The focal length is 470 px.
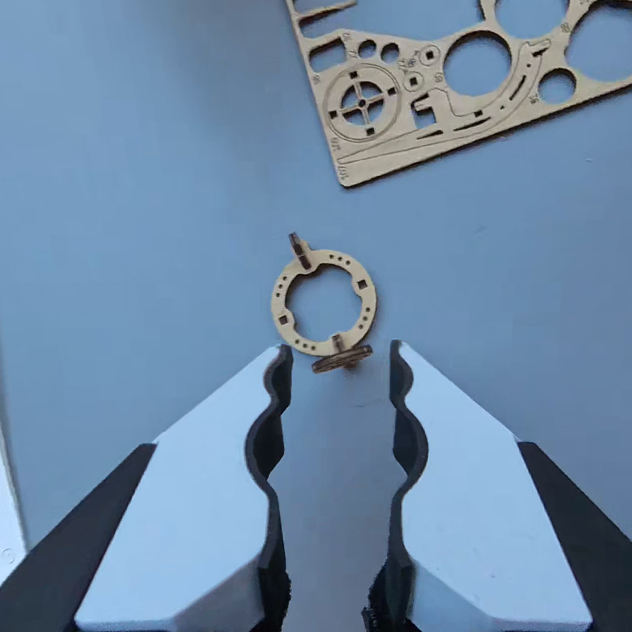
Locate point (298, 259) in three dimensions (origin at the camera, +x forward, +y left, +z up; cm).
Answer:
(18.6, 0.6, 1.9)

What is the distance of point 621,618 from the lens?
0.179 ft

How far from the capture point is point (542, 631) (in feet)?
0.177

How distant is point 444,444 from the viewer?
0.089 meters

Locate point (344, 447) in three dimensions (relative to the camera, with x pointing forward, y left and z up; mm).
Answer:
(176, -12, -52)

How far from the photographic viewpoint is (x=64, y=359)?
8.27 inches

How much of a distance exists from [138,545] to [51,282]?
0.178 metres

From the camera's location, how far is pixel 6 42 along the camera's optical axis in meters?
0.243

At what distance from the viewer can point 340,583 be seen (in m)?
0.167

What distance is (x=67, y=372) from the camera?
209 mm

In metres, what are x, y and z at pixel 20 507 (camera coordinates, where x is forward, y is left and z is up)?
(0.203, 0.129, -0.086)

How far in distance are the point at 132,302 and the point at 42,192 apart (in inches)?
2.62

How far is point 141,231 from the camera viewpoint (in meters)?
0.212

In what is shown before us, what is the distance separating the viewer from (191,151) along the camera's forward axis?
213 mm
